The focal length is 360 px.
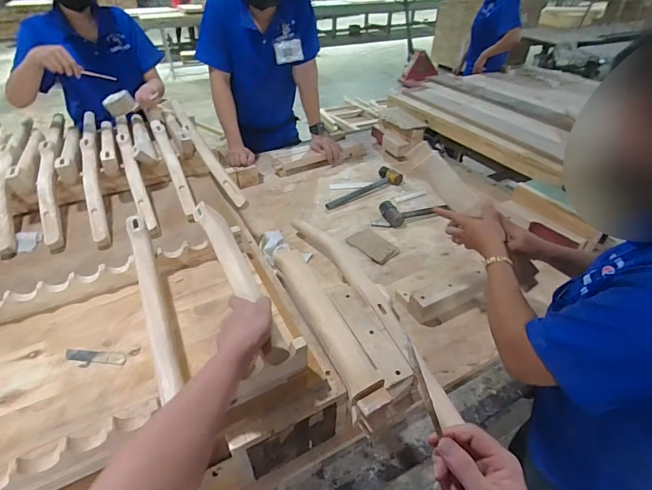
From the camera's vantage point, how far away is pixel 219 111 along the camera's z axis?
136.4cm

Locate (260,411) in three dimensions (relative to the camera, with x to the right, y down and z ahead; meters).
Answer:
(-0.096, 0.245, 0.536)

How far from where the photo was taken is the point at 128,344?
602mm

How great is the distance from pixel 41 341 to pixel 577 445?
0.926 meters

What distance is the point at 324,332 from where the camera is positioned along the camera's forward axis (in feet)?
2.033

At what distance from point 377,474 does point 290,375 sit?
248 millimetres

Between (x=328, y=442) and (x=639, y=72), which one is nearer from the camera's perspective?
(x=639, y=72)

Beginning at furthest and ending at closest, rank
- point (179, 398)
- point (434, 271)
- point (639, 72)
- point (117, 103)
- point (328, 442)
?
1. point (117, 103)
2. point (434, 271)
3. point (328, 442)
4. point (639, 72)
5. point (179, 398)

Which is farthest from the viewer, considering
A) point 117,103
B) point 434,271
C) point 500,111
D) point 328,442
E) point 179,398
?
point 500,111

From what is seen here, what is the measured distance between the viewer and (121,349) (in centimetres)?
59.5

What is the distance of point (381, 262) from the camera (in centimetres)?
100.3

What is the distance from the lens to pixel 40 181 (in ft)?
2.930

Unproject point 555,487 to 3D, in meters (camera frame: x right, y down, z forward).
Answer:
(0.435, 0.459, 0.692)

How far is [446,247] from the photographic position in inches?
41.32

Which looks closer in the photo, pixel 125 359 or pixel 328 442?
pixel 125 359

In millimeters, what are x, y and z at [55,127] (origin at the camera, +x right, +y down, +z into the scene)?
(-918, -398, 1236)

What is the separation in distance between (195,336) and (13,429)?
0.257 meters

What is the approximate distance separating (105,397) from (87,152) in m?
0.757

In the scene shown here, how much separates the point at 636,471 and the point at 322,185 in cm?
109.9

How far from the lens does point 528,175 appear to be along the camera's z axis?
1187mm

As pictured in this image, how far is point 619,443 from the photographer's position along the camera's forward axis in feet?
1.810

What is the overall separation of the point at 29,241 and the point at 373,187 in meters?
0.997

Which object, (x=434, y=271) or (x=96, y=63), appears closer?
(x=434, y=271)
